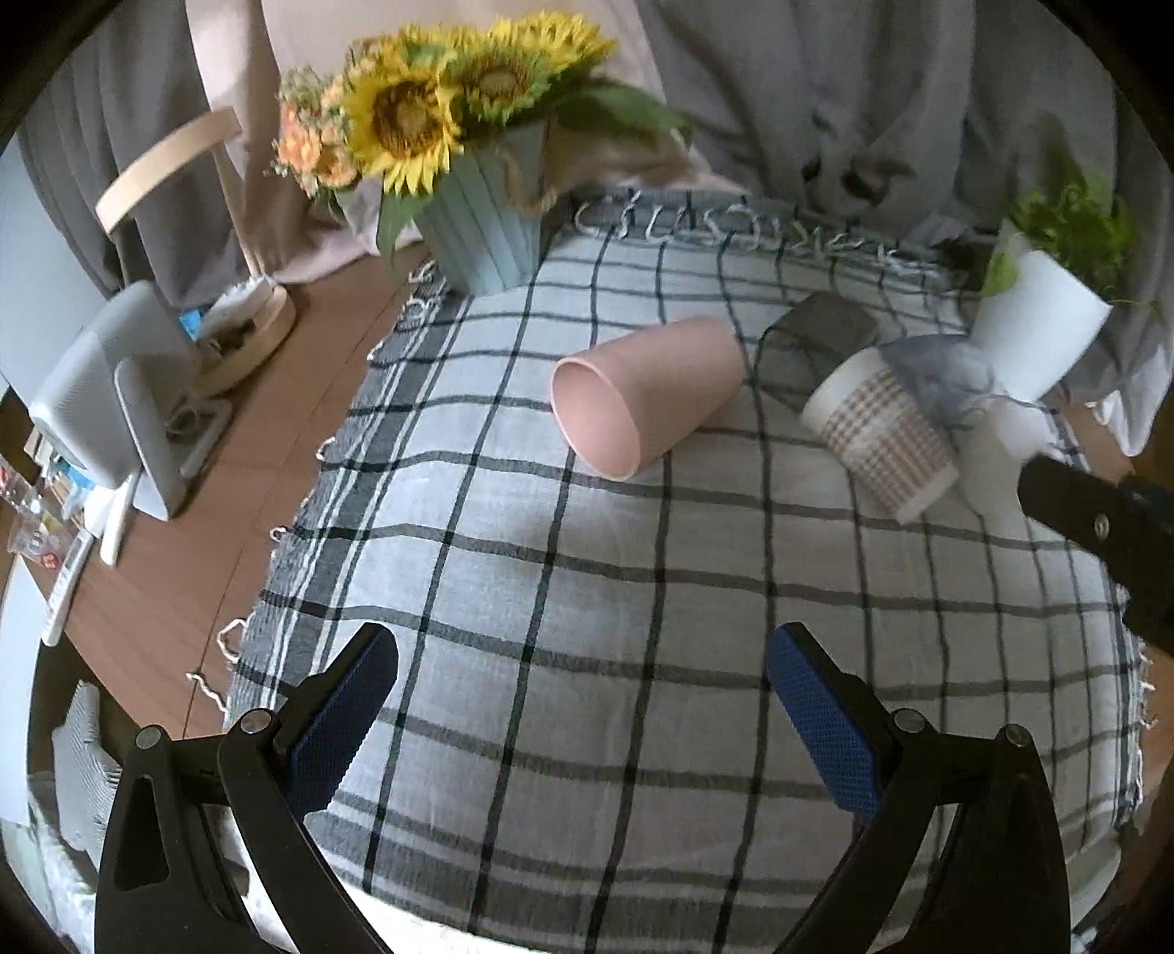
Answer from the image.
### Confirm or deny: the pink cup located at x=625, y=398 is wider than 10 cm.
No

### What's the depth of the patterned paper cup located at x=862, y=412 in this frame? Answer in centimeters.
I'd estimate 21.3 cm.

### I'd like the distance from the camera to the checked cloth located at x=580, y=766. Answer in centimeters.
That's 18.1 cm.

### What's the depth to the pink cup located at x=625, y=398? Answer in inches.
That's 8.1 in.

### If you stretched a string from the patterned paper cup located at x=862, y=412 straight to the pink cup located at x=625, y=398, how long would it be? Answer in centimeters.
My estimate is 13.6 cm.

